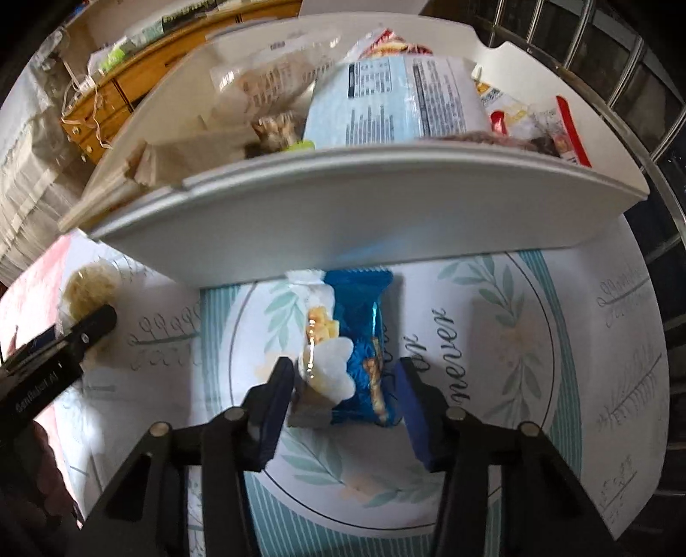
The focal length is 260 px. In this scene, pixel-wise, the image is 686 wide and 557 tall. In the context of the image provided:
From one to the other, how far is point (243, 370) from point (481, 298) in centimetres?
14.0

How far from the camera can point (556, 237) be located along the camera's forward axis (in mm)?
125

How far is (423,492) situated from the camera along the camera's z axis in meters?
0.105

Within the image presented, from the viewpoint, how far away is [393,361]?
13.0 cm

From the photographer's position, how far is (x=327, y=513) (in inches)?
4.10

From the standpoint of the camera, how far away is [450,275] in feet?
0.471

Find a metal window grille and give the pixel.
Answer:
(630, 70)

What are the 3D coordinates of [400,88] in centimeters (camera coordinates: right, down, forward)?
(3.6, -12.8, 12.5)

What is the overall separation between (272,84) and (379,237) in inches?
5.09

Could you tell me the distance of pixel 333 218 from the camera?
0.091 meters

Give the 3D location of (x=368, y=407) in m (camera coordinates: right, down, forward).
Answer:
(0.012, 0.051, 0.111)

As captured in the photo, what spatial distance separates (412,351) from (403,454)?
55mm

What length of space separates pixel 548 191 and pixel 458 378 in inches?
4.00

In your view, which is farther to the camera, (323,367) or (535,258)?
(535,258)

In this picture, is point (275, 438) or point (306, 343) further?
point (306, 343)

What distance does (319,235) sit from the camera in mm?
103

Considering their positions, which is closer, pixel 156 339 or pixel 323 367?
pixel 323 367

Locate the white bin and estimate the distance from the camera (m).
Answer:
[343, 214], 0.090 m

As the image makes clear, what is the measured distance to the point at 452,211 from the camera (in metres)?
0.093
